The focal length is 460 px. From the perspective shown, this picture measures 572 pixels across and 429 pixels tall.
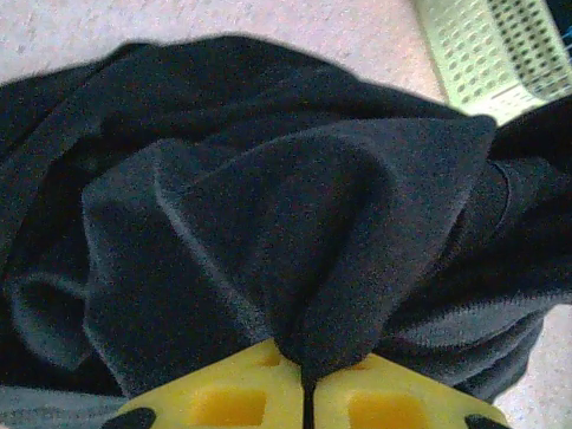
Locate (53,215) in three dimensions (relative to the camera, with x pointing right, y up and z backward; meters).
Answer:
(-0.094, 0.000, -0.190)

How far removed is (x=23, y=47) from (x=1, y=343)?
15.7 centimetres

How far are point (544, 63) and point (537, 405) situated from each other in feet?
1.466

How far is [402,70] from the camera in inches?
18.93

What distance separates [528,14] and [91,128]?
2.142 feet

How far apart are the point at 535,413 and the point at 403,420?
0.438 metres

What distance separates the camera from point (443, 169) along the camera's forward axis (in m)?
0.087

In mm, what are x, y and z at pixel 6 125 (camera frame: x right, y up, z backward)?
(-121, 39, -201)

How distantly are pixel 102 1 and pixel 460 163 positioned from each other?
0.904ft

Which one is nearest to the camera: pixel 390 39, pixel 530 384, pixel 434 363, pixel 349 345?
pixel 349 345

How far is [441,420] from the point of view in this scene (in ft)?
0.204

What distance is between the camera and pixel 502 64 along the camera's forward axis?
1.503 feet

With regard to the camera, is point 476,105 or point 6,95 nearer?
point 6,95

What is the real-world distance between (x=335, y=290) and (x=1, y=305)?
15.8 centimetres

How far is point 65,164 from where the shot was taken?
0.198 m

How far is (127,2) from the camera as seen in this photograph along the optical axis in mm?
296

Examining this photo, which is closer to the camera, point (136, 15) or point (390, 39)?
point (136, 15)

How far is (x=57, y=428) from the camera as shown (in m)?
0.180

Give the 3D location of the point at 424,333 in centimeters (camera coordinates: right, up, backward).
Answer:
(2.9, -2.5, -9.7)

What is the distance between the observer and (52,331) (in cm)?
17.4

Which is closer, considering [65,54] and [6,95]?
[6,95]

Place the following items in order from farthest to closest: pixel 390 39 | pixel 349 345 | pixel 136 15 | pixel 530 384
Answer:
pixel 390 39 → pixel 530 384 → pixel 136 15 → pixel 349 345

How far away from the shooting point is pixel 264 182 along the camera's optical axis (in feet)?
0.313
